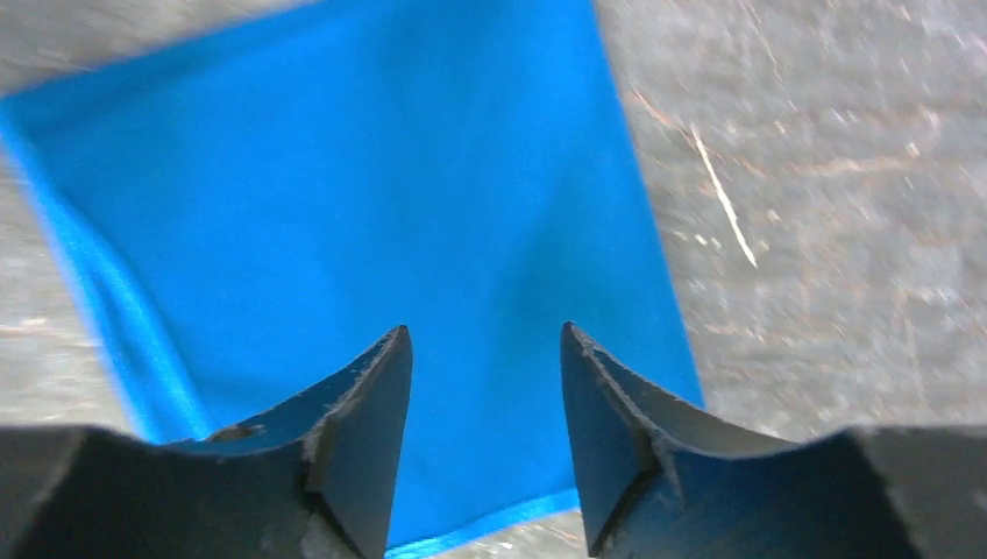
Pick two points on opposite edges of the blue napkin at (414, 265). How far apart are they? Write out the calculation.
Actual size ≈ 25.2 cm
Edges: (108, 358), (645, 196)
Apparent size = √((645 − 108)² + (358 − 196)²) = 561 px
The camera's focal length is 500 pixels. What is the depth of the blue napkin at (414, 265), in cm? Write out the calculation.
Depth = focal length × actual size ÷ apparent size = 500 × 25.2 ÷ 561 = 22.5 cm
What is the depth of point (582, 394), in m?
0.111
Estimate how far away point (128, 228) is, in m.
0.217
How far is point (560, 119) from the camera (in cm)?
21.6
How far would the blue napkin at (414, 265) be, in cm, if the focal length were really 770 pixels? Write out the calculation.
Depth = focal length × actual size ÷ apparent size = 770 × 25.2 ÷ 561 = 34.6 cm
